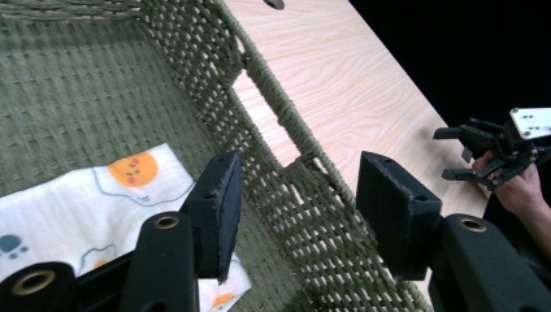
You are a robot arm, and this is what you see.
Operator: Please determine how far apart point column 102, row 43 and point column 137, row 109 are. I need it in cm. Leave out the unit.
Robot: 8
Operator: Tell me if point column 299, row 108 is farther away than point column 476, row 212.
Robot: No.
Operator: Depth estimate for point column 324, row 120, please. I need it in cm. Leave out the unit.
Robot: 40
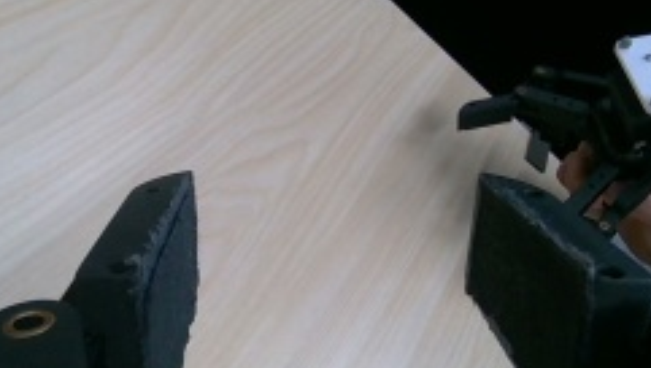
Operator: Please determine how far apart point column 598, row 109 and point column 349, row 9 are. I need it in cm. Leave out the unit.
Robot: 21
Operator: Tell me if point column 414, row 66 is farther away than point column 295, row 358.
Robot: Yes.
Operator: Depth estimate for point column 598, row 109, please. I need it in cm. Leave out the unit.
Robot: 40
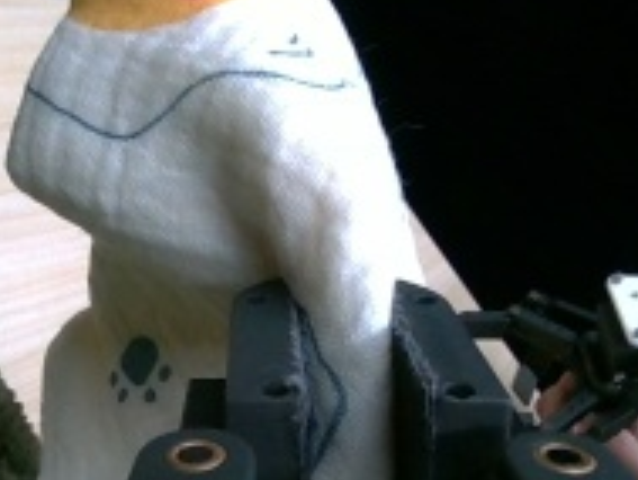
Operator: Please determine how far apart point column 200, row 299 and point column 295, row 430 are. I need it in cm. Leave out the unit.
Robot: 4
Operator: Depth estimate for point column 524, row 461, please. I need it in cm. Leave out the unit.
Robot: 7
